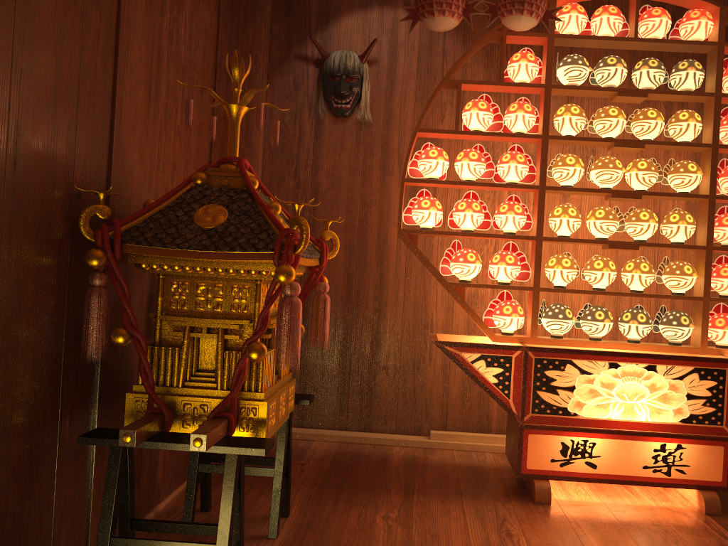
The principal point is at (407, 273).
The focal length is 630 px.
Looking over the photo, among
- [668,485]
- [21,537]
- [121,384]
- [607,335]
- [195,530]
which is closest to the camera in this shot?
[21,537]

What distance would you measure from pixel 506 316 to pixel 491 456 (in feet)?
2.80

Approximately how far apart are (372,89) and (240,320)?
202 centimetres

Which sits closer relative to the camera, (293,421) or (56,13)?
(56,13)

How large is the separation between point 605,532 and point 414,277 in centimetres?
157

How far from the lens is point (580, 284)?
334cm

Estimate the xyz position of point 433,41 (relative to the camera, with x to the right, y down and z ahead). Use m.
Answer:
(0.14, -1.24, 3.36)

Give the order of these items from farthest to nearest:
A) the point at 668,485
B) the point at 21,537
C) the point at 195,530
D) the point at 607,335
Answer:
the point at 607,335, the point at 668,485, the point at 195,530, the point at 21,537

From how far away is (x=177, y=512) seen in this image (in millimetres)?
2226

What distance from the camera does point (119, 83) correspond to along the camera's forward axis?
1767mm

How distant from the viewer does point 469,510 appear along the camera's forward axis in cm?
240

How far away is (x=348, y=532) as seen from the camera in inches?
84.0

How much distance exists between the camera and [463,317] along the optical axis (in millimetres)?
3351

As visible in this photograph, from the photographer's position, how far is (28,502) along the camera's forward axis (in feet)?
4.84

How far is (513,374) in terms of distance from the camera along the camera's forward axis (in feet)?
8.51

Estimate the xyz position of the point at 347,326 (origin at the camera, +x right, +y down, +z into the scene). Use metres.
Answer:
(-0.33, 0.29, 3.37)

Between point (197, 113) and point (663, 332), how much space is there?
2.14 metres

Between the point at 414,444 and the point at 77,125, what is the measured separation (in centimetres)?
225

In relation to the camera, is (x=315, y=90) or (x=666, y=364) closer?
(x=666, y=364)

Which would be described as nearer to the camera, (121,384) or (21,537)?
(21,537)

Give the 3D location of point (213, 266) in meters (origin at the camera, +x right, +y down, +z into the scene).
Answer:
(-0.52, -0.02, 1.67)

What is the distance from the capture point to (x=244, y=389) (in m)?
1.69

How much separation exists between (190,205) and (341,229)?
166 cm
